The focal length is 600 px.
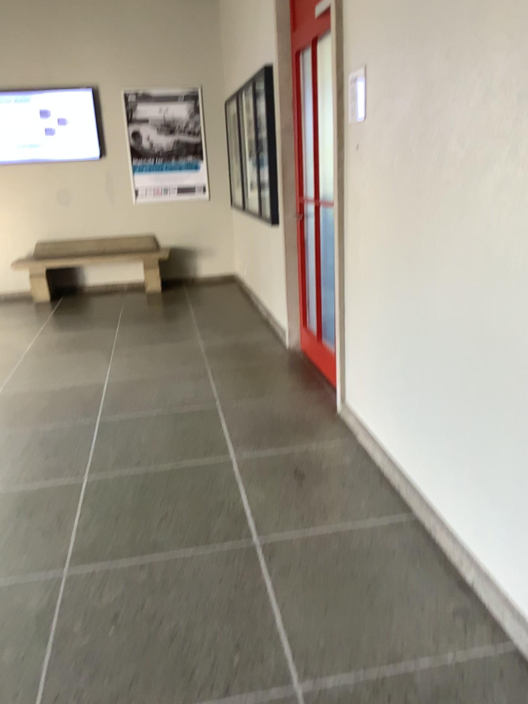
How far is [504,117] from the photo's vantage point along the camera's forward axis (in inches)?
60.7

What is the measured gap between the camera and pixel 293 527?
7.61 ft

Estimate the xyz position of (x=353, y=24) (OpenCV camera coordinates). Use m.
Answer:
(0.38, -1.40, 2.54)

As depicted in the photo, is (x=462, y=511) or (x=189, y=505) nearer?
(x=462, y=511)

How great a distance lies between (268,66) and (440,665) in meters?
3.75

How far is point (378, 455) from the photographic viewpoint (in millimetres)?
2798

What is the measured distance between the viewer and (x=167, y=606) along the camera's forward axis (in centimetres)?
194

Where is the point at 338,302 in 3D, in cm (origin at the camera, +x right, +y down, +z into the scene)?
(38, -25, 304)

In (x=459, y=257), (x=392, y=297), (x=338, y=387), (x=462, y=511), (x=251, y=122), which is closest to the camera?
(x=459, y=257)

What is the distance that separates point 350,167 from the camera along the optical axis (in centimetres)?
275

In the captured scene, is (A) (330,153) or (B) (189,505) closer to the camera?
(B) (189,505)

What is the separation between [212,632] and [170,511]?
72 centimetres

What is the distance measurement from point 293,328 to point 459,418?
2417 mm

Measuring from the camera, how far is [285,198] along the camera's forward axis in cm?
406

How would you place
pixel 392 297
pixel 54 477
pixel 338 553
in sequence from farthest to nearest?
pixel 54 477 → pixel 392 297 → pixel 338 553

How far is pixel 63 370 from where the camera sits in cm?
427

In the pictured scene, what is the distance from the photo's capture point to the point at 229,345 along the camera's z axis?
15.2ft

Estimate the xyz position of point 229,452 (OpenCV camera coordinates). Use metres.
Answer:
(-0.17, 0.50, 2.97)

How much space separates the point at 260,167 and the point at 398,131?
2.62 meters

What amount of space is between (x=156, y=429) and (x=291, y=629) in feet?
5.37

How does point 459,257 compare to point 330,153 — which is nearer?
point 459,257

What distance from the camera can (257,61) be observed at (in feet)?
14.3

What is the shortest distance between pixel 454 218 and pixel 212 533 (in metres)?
1.45
